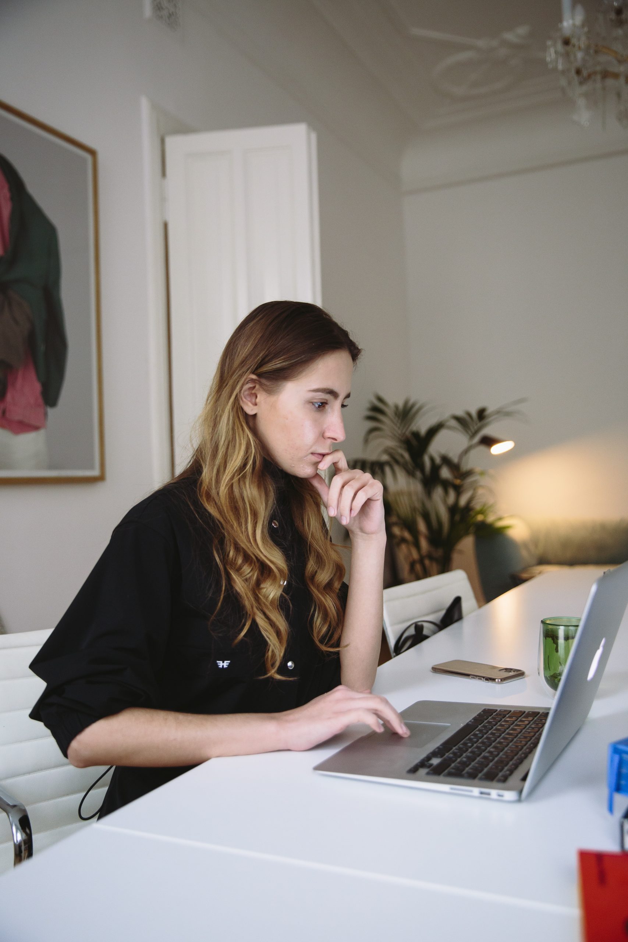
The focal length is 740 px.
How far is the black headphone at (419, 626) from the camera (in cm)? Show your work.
Edge pixels: (394, 646), (461, 605)
Physical size parallel to the image plane ~ 20.1 cm
Size in the image = sqrt((461 - 394)**2 + (646 - 605)**2) = 79 px
Depth = focal length * physical size / size in the image = 740 * 20.1 / 79 = 188.3 cm
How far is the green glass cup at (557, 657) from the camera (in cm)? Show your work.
Edge pixels: (578, 617), (553, 692)
Physical size parallel to the image plane ~ 12.9 cm
Size in the image = sqrt((578 - 553)**2 + (692 - 617)**2) = 79 px
Depth = focal length * physical size / size in the image = 740 * 12.9 / 79 = 120.8 cm
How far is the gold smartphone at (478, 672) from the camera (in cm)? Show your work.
Edge pixels: (435, 664), (519, 678)
Physical size parallel to the image plane ~ 15.9 cm
Size in the image = sqrt((519 - 435)**2 + (678 - 664)**2) = 85 px
Depth = focal length * physical size / size in the image = 740 * 15.9 / 85 = 138.4 cm
